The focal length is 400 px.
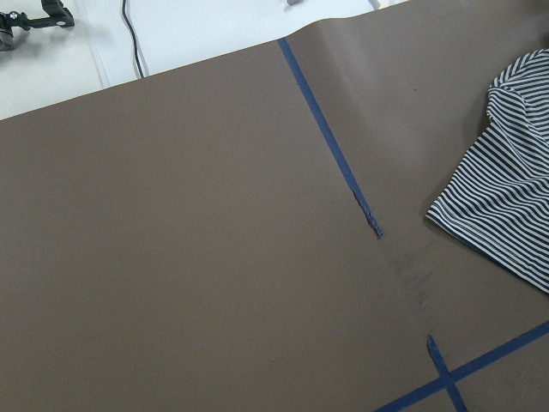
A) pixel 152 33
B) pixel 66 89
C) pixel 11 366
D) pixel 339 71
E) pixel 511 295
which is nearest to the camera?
pixel 11 366

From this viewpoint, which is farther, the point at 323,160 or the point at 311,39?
the point at 311,39

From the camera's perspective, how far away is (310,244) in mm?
400

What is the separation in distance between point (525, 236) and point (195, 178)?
0.355m

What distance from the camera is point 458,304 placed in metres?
0.396

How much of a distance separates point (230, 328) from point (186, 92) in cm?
25.3

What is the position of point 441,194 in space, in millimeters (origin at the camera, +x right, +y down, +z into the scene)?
(177, -15, 425)

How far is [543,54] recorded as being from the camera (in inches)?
19.28

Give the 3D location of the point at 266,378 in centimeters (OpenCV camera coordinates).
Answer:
(-0.8, 15.3, 36.1)

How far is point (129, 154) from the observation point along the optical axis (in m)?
0.410

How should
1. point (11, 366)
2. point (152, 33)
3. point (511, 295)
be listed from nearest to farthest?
point (11, 366)
point (511, 295)
point (152, 33)

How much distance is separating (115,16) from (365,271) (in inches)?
19.34

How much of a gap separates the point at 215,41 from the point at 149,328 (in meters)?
0.406

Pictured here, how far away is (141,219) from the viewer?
39.2cm

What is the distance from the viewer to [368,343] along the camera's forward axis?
37.7 centimetres

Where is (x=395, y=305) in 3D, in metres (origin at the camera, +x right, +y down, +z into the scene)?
(0.117, 0.094, 0.390)

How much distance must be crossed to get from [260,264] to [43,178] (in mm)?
231

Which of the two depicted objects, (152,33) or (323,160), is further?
(152,33)

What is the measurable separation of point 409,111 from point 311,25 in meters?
0.154

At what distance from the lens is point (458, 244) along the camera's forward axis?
415 millimetres

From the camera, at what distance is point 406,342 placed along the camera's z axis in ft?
1.249

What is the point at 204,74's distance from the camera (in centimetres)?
44.4
